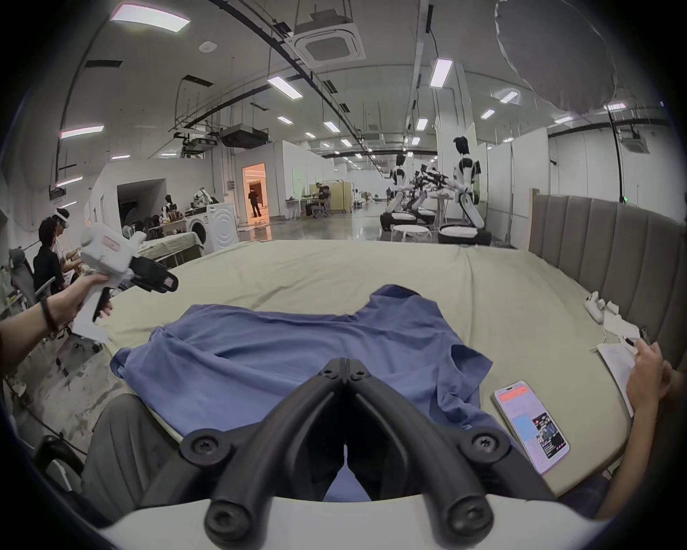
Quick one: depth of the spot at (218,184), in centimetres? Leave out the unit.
645.5
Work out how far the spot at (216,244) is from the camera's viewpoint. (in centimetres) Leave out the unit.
250.5
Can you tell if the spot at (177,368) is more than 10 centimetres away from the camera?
yes
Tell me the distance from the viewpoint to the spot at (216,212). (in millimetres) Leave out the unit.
2447
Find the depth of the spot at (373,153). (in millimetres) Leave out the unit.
7226
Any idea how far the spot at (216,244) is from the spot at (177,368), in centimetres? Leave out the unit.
279.3
